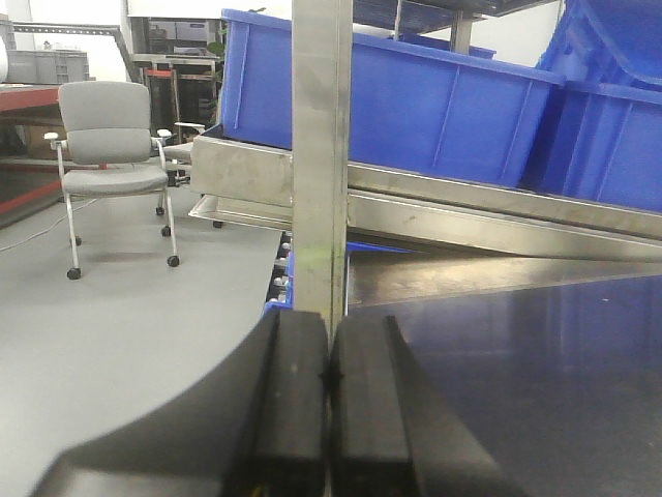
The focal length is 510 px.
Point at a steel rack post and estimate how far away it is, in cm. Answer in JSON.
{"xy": [322, 155], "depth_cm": 55.9}
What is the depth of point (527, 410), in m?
0.334
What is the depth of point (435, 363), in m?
0.381
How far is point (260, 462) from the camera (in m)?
0.072
